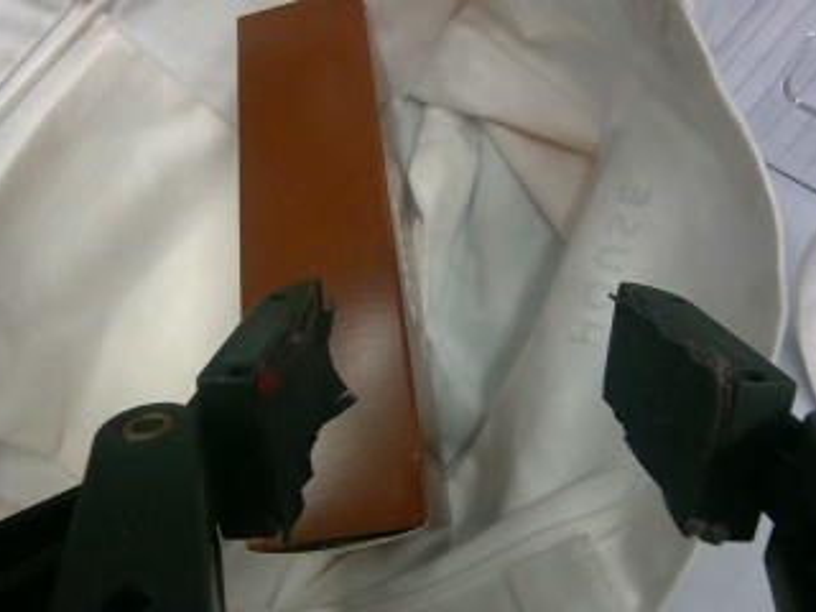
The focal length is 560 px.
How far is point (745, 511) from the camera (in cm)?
7.3
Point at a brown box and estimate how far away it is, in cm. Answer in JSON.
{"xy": [314, 195], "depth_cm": 17.0}
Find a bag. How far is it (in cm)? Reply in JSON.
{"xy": [82, 317], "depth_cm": 21.2}
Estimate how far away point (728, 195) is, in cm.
14.6
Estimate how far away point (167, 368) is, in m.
0.223
